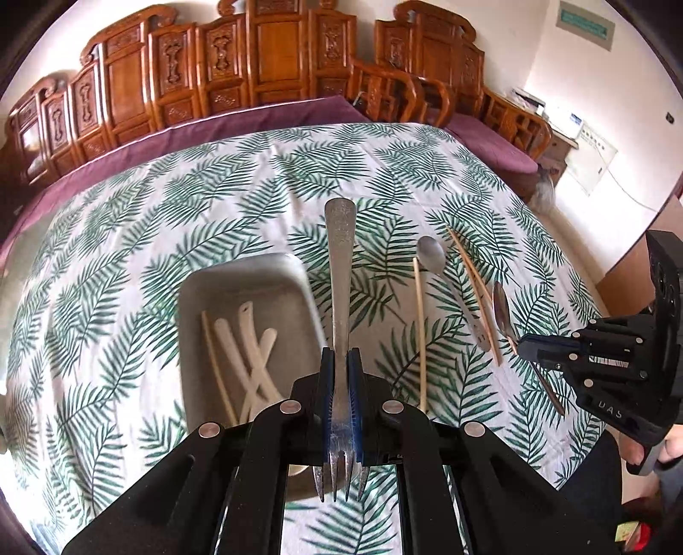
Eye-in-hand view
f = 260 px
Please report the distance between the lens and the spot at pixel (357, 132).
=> The spot at pixel (357, 132) sits about 52.8 cm away.
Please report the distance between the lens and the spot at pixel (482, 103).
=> The spot at pixel (482, 103) sits about 107.8 cm away.
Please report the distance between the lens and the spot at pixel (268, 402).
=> The spot at pixel (268, 402) sits about 20.5 cm away.
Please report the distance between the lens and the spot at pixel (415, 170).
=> The spot at pixel (415, 170) sits about 45.6 cm away.
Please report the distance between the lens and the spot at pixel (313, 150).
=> The spot at pixel (313, 150) sits about 46.2 cm away.
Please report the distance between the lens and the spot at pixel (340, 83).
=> The spot at pixel (340, 83) sits about 93.3 cm away.
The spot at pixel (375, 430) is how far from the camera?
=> Roughly 7.4 cm from the viewpoint.
